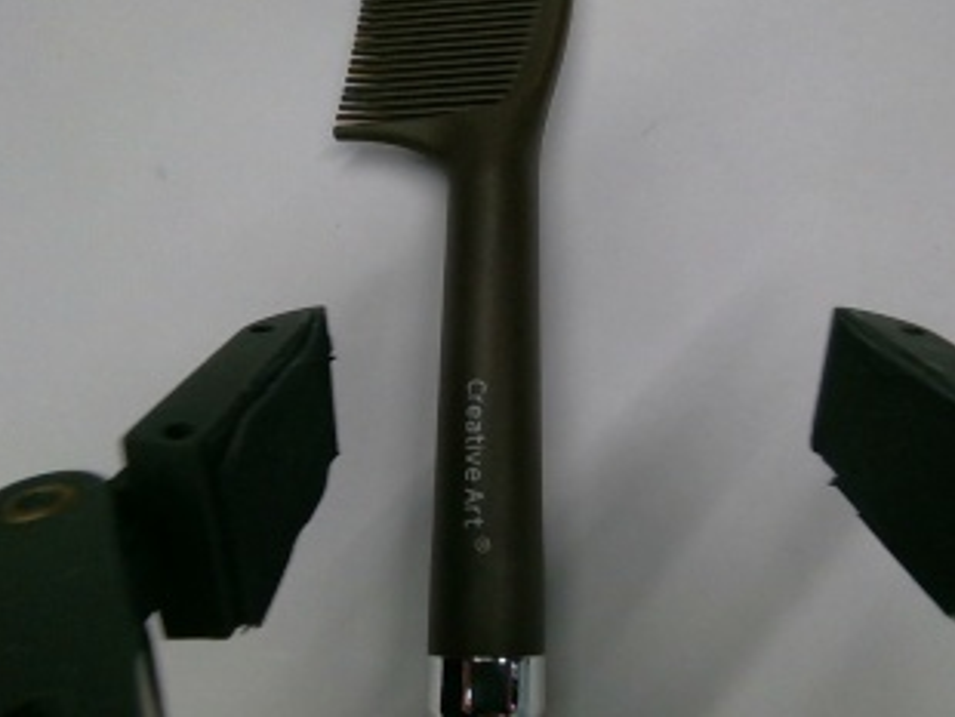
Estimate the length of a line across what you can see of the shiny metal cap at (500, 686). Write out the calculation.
Real size ≈ 1.7 cm
Endpoints: (432, 686), (543, 686)
Apparent size = 543 - 432 = 111 px
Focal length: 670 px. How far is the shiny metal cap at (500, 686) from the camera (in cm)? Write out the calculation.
Distance from the camera = focal length · real size / apparent size = 670 · 1.7 / 111 = 10.3 cm
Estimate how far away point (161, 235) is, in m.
0.144
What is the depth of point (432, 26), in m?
0.152
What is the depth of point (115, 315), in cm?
13.8
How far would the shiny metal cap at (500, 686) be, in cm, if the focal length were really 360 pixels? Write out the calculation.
Distance from the camera = focal length · real size / apparent size = 360 · 1.7 / 111 = 5.5 cm
